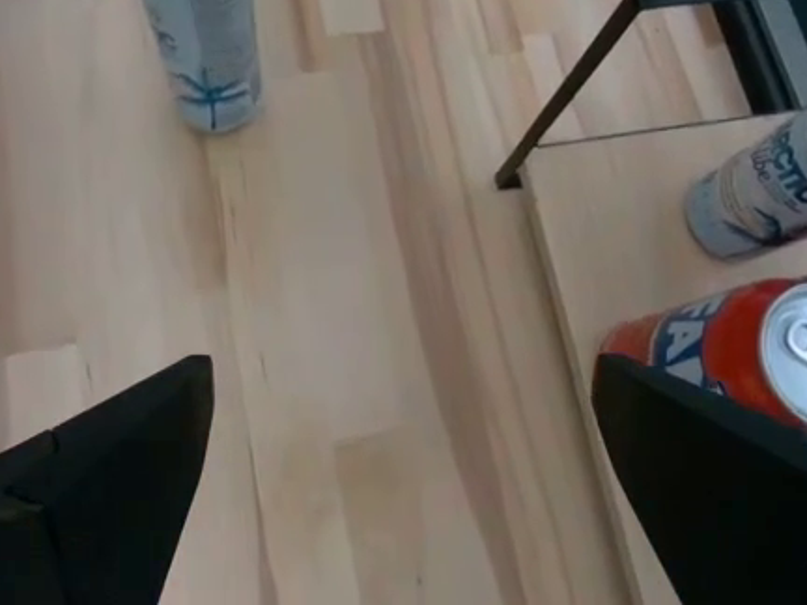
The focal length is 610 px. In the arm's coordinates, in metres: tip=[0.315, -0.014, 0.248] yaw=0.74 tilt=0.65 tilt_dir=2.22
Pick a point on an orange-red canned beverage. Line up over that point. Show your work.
Orange-red canned beverage: at (783, 344)
Spot straight below the gripper: (344, 428)
Gap right in the picture ≈ 0.150 m
Gap up in the picture ≈ 0.023 m
Picture right, in the arm's axes = (cos(yaw), sin(yaw)) = (cos(0.74), sin(0.74)) = (0.738, 0.674)
Picture up, in the arm's axes = (-sin(yaw), cos(yaw)) = (-0.674, 0.738)
Move = gap right × picture right + gap up × picture up = 0.150 × (0.738, 0.674) + 0.023 × (-0.674, 0.738) = (0.095, 0.118) m
New position = tip + move = (0.315, -0.014) + (0.095, 0.118) = (0.410, 0.104) m
Distance to move = √(0.095² + 0.118²) = 0.151 m
Lined up to begin with (within 0.02 m)? 0.151 ≥ 0.02, so no
